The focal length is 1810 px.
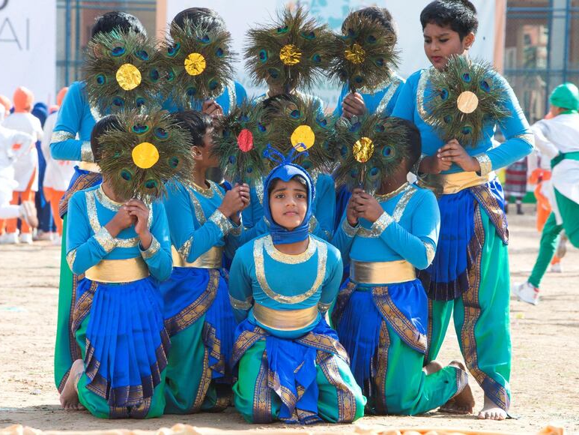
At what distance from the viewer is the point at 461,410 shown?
8605 mm

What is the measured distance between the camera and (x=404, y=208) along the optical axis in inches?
322

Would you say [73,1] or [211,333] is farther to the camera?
[73,1]

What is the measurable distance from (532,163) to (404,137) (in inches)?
589

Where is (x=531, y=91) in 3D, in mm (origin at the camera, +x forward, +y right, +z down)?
(34364, 4595, -2397)

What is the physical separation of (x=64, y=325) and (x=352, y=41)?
195 cm

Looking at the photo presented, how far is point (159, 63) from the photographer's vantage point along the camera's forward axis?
834 centimetres

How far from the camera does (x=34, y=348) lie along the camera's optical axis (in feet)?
38.8

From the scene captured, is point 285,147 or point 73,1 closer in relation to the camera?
point 285,147

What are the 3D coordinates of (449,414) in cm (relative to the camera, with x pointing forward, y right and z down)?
(851, 75, 92)

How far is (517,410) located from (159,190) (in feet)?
7.26

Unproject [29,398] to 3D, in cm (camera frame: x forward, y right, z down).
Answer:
(903, -130, 90)

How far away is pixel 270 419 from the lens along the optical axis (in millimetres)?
7655

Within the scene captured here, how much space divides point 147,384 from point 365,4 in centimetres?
1566

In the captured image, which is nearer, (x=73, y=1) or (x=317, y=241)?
(x=317, y=241)

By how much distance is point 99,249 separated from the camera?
7.72m

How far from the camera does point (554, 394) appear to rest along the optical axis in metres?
9.69

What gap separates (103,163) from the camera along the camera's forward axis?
773 centimetres

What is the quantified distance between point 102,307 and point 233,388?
0.67m

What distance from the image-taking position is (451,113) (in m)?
8.14

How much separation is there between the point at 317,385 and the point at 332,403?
0.11 metres
